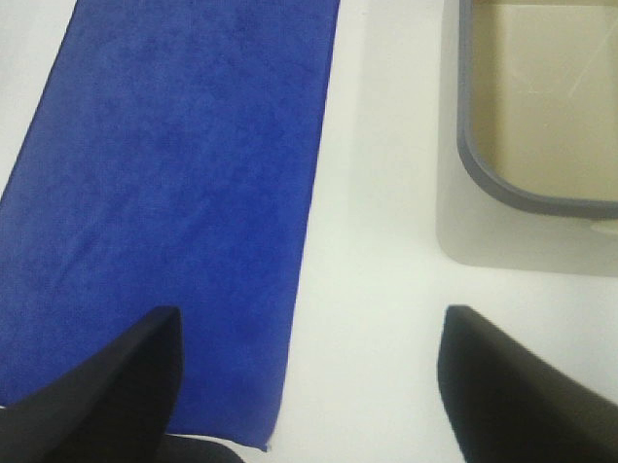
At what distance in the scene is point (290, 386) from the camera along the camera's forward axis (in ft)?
1.449

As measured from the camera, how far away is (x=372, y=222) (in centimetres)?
48.4

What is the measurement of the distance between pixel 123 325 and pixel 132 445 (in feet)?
1.337

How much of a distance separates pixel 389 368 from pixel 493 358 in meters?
0.363

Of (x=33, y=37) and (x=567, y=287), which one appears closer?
(x=567, y=287)

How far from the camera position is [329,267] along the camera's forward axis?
473 millimetres

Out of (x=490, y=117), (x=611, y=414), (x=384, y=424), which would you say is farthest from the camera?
(x=490, y=117)

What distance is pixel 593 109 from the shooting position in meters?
0.507

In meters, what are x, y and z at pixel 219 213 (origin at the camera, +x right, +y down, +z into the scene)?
(-0.092, -0.019, 0.499)

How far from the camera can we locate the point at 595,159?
492 millimetres

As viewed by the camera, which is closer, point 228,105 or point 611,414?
point 611,414

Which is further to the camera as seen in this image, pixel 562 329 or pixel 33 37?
pixel 33 37

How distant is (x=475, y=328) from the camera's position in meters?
0.105

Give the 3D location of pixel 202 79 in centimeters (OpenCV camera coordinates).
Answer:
(-12.0, -17.3, 54.9)

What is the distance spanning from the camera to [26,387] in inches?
17.92

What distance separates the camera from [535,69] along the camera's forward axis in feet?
1.725

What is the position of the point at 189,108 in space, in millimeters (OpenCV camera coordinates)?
(-133, -137, 539)

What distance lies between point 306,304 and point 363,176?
0.144 metres

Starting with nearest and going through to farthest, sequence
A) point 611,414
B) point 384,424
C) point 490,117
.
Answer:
point 611,414
point 384,424
point 490,117

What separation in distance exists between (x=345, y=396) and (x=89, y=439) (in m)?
0.386

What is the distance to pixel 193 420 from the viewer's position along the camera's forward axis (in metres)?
0.437

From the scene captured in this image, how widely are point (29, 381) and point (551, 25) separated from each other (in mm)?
648

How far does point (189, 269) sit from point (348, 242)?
160 mm
